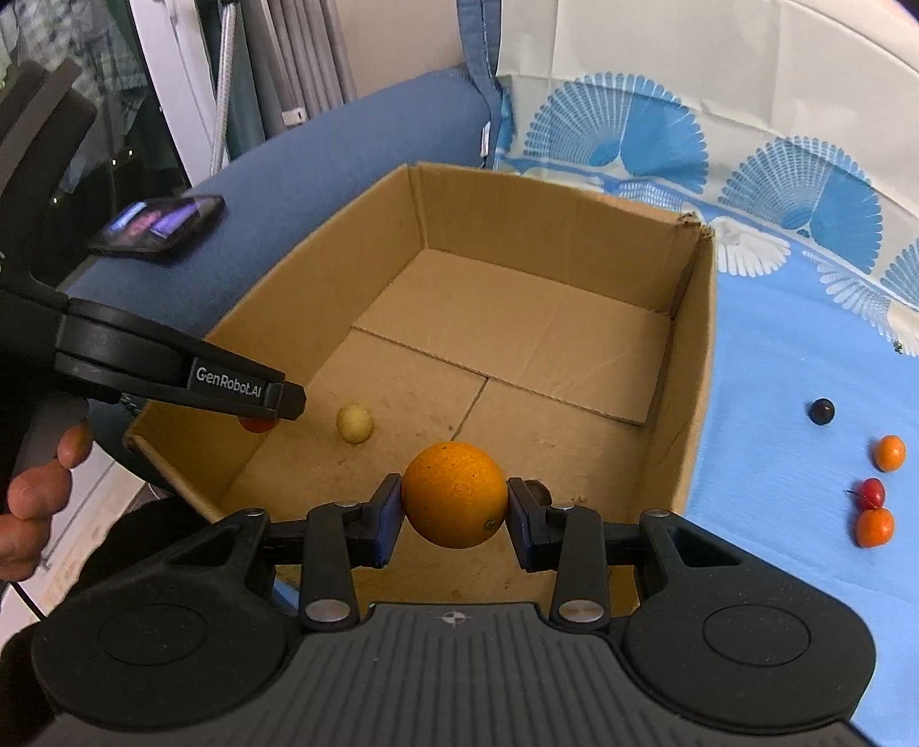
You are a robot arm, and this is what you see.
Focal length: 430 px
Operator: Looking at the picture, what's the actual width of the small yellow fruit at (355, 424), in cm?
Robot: about 2.8 cm
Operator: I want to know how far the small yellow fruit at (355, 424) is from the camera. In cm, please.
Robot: about 29.5 cm
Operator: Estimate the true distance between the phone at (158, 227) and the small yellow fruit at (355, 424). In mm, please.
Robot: about 233 mm
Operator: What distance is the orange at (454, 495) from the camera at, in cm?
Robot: about 12.4 cm
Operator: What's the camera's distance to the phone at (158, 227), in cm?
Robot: about 27.3 cm
